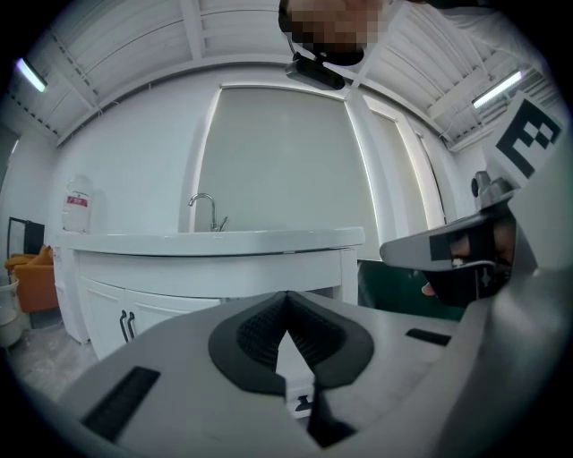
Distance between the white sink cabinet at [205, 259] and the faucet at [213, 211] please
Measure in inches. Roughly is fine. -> approx 19 in
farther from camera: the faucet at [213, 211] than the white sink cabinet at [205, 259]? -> Yes
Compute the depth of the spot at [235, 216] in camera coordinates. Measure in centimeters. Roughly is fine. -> Approximately 91 cm.
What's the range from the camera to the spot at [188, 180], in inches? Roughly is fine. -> I'd say 30 in.
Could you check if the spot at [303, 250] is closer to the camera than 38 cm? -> Yes
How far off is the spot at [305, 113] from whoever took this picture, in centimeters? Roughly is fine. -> Its depth is about 115 cm.
